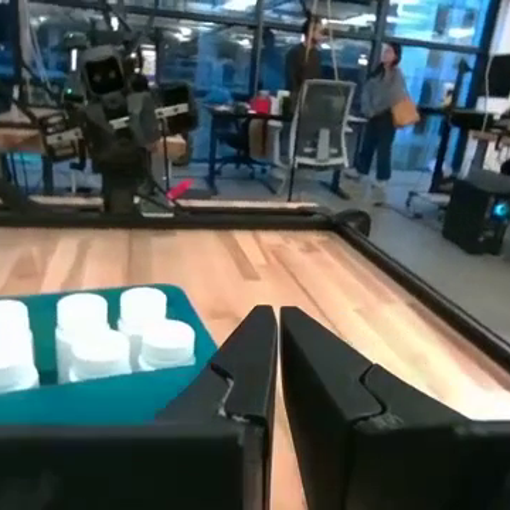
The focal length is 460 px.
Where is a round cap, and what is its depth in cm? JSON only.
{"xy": [167, 339], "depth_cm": 31.3}
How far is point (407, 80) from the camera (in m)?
4.429
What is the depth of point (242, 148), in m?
4.439
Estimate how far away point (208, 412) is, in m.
0.060
